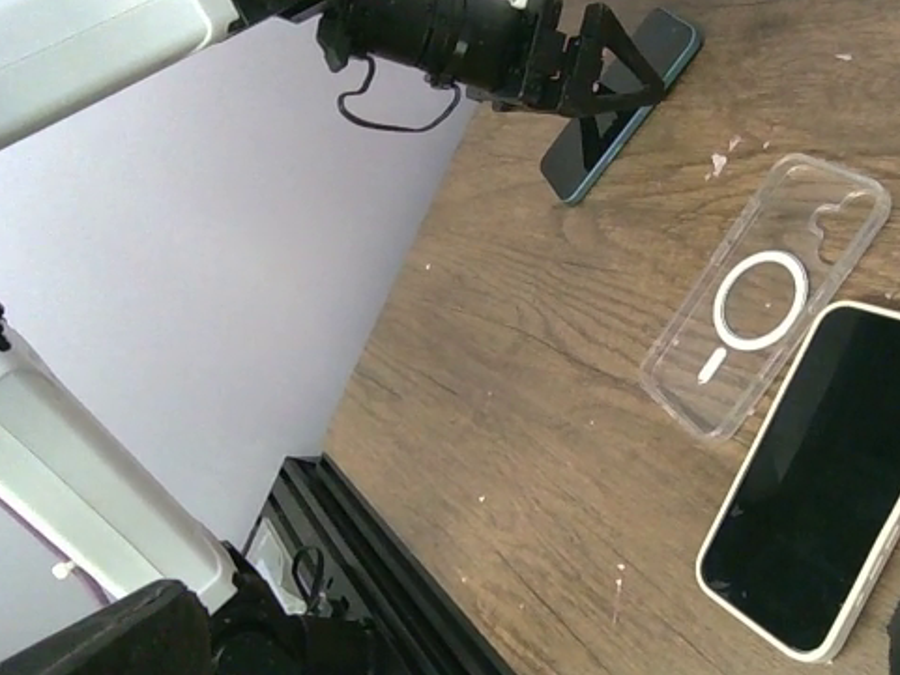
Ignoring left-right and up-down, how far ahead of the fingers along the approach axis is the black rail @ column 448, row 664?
28.0 cm
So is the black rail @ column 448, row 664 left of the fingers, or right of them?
Left
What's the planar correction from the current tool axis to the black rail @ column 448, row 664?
Left 6.4 cm, down 31.3 cm
